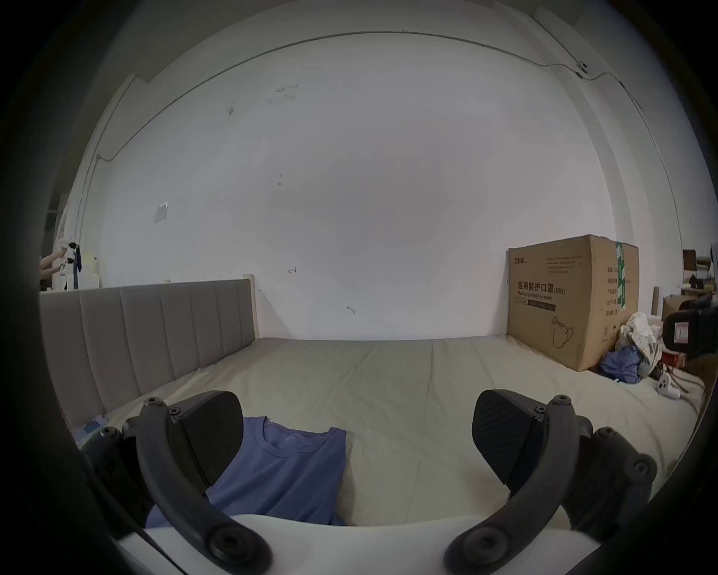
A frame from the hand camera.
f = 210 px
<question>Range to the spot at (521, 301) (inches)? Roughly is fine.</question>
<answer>Approx. 36 in.</answer>
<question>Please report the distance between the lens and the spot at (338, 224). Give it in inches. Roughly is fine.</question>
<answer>Approx. 45 in.</answer>
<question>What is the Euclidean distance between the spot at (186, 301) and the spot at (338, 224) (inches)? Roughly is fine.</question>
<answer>Approx. 34 in.</answer>
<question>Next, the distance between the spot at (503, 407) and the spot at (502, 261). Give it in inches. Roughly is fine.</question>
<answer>Approx. 50 in.</answer>
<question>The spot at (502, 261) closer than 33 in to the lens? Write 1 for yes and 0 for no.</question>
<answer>0</answer>
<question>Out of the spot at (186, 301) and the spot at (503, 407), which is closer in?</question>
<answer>The spot at (503, 407).</answer>
